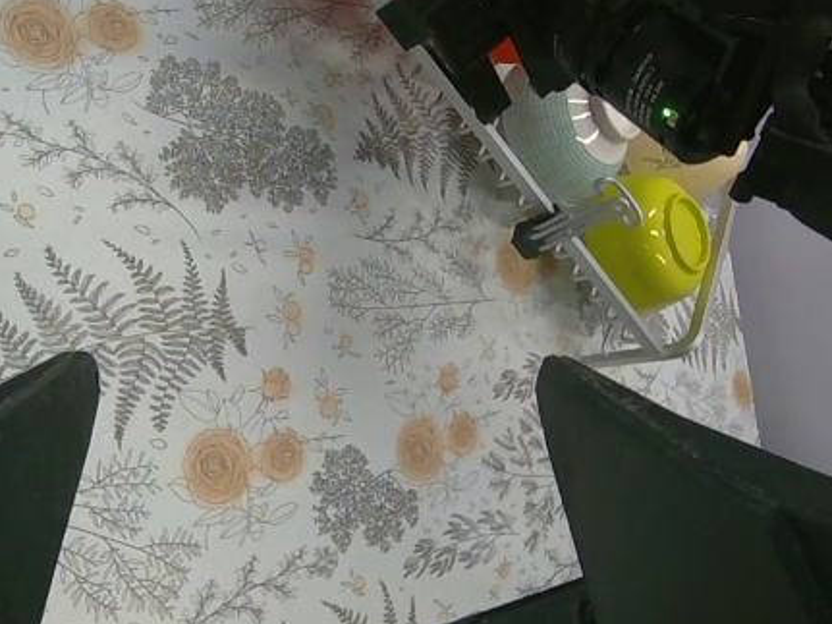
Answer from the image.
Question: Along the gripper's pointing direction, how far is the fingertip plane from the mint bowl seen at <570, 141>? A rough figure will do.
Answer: 304 mm.

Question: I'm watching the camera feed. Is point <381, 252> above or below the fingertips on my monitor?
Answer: Above.

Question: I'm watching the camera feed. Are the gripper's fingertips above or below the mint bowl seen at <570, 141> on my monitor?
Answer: Below.

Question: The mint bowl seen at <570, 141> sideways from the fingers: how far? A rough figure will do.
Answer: 161 mm right.

